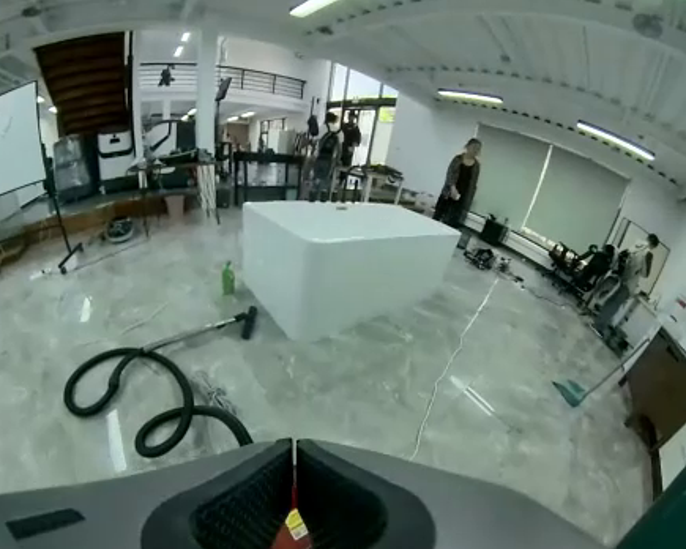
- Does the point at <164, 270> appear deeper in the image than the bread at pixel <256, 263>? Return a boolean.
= Not in view.
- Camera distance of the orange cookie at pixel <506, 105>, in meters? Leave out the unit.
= Orange cookie not found.
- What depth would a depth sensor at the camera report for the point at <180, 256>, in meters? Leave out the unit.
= 1.86
